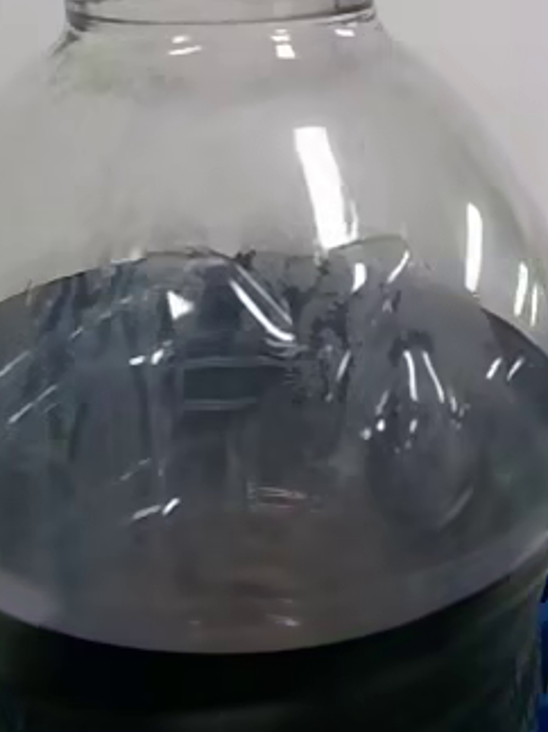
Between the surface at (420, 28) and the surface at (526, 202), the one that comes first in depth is the surface at (420, 28).
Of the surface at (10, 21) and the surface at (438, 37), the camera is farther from the surface at (438, 37).
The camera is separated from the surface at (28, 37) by 343 millimeters.
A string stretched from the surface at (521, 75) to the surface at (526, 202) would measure 74 millimeters.
